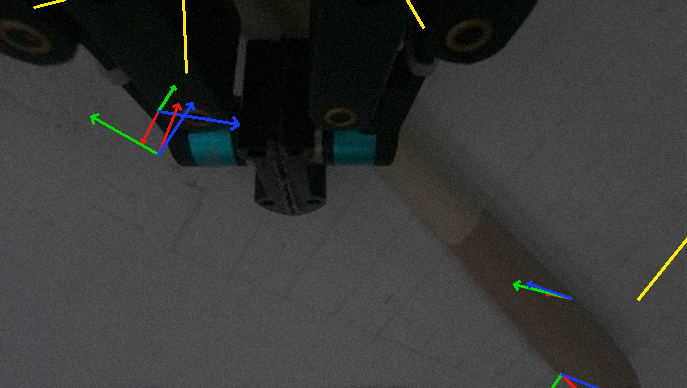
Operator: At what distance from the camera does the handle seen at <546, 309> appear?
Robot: 133 millimeters
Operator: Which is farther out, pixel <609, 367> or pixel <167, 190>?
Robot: pixel <609, 367>
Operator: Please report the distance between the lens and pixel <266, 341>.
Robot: 142 millimeters
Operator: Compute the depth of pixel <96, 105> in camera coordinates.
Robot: 99 millimeters
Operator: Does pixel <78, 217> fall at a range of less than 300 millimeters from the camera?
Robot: yes
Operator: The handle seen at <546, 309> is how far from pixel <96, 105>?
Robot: 149 millimeters
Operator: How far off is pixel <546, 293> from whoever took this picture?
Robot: 132 millimeters
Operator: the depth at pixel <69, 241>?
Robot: 116 millimeters
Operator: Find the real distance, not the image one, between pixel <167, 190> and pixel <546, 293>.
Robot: 125 millimeters
